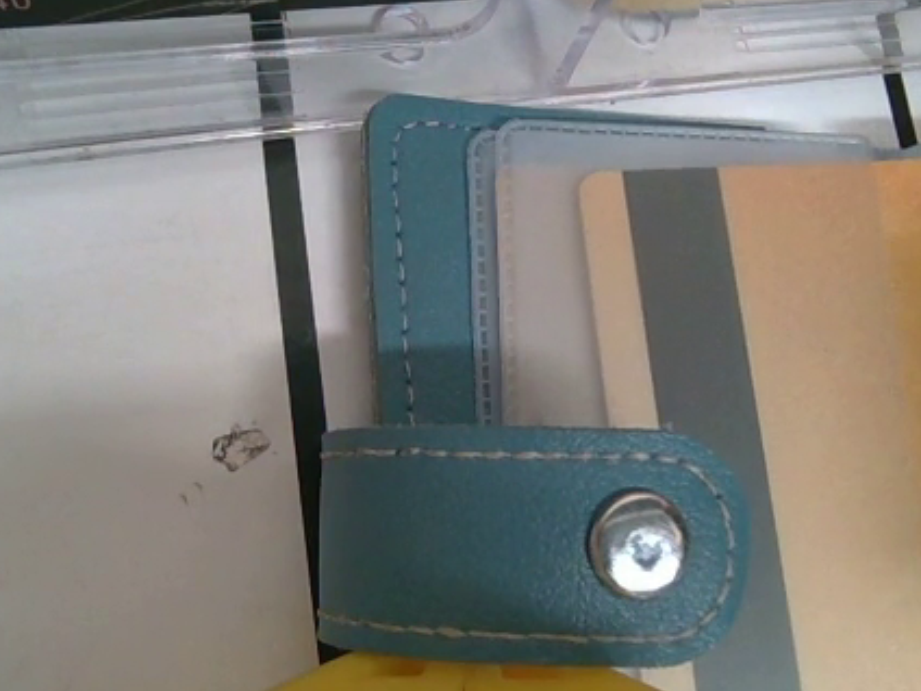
**When painting this scene from back to front, would the snap strap located at column 522, row 544 be painted after the gold card located at column 848, row 479? Answer in JSON.**
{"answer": "yes"}

**Numbering the items starting from the image's left edge, which gets number 1, the snap strap located at column 522, row 544 or the gold card located at column 848, row 479? Answer in JSON.**
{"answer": "the snap strap"}

